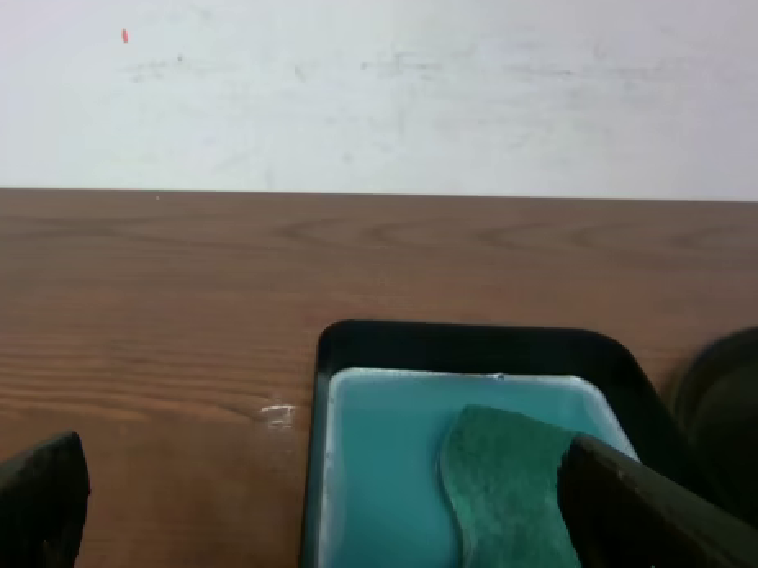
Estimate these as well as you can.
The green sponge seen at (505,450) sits 20 cm from the gripper's fingertips.
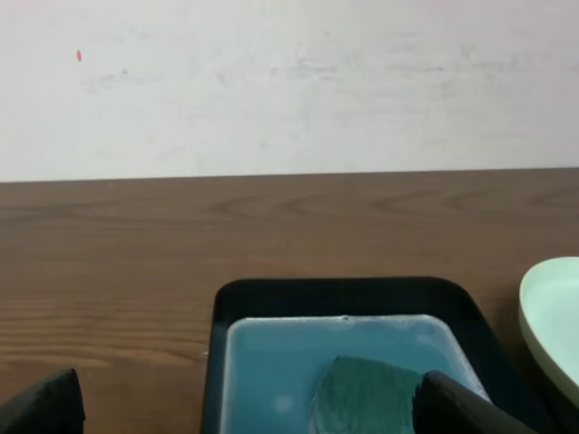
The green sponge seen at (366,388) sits 19 cm from the gripper's fingertips.
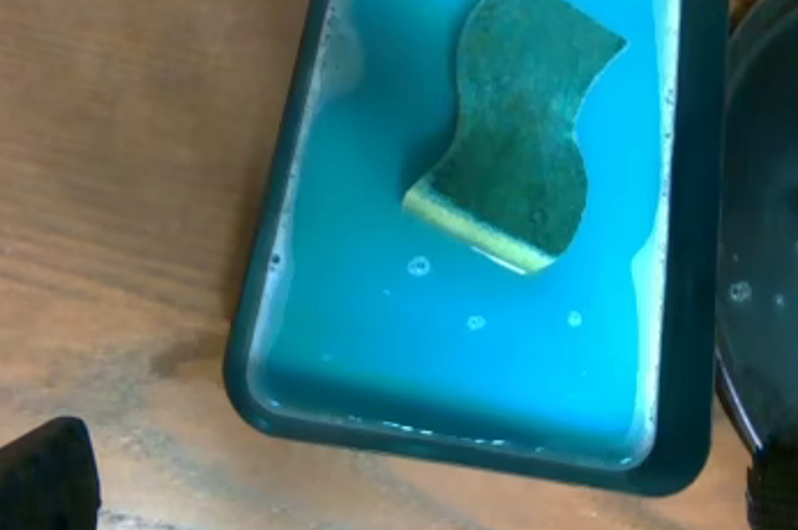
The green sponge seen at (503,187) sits 22 cm from the gripper's fingertips.
